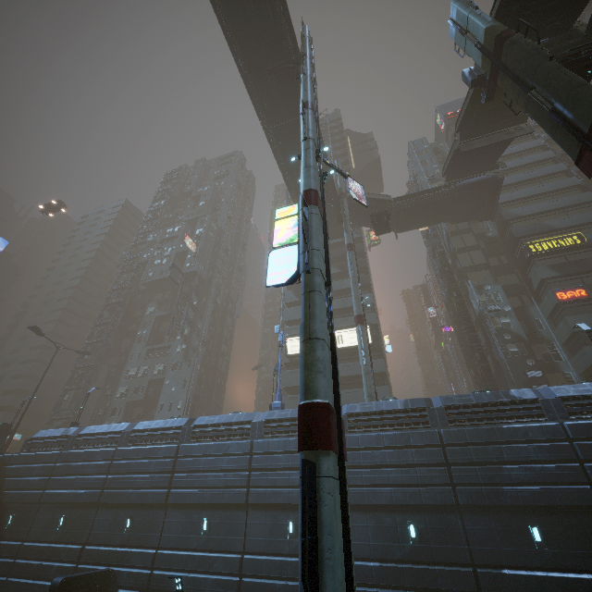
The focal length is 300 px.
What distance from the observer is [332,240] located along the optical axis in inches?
1730

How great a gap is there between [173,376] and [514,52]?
47.8 meters

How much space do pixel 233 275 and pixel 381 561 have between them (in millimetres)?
52953

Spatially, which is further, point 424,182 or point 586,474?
point 424,182

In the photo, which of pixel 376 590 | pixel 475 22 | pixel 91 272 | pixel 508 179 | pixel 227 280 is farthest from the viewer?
pixel 91 272

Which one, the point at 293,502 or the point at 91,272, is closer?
the point at 293,502

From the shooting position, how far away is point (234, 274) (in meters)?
61.9

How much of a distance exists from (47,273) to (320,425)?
95353 millimetres

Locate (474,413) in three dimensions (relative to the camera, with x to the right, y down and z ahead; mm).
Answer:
(10658, 7022, 17625)

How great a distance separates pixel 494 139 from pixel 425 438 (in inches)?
1043

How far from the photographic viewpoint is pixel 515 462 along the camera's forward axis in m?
15.4

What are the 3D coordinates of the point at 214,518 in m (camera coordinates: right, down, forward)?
(-5.15, 13.99, 18.61)

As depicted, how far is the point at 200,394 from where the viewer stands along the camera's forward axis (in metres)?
47.1

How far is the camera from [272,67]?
1055 inches

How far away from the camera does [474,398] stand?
1817cm

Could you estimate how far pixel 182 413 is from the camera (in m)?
40.0

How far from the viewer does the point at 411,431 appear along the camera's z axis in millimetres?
17641

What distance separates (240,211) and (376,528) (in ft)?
230

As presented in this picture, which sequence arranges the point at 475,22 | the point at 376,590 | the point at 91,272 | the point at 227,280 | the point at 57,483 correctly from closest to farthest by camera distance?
1. the point at 376,590
2. the point at 475,22
3. the point at 57,483
4. the point at 227,280
5. the point at 91,272

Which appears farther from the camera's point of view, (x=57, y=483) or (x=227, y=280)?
(x=227, y=280)

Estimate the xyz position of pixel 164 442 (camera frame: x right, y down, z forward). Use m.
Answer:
(-10.23, 11.38, 22.97)

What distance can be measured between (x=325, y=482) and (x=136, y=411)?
4742 centimetres

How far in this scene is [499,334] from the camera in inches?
1164
